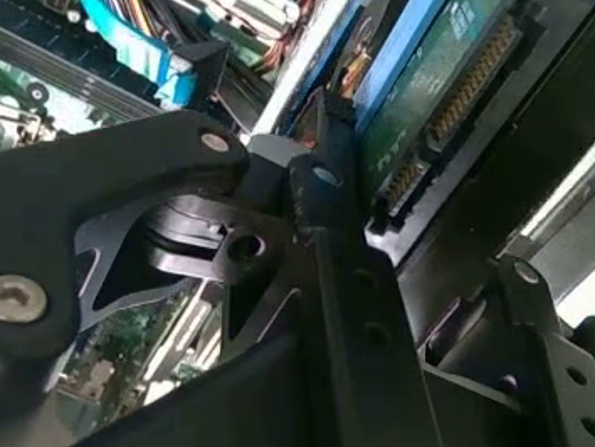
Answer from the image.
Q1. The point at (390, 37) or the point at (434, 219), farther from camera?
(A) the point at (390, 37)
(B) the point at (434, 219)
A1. A

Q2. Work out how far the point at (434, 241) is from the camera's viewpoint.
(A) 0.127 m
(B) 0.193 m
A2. A

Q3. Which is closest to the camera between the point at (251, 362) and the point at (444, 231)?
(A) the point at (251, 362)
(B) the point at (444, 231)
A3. A

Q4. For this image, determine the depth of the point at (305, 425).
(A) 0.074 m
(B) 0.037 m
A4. A

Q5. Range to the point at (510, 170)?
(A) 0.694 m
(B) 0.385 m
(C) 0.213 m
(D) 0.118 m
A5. D

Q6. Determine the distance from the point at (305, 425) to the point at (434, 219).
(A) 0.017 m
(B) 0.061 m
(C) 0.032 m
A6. B

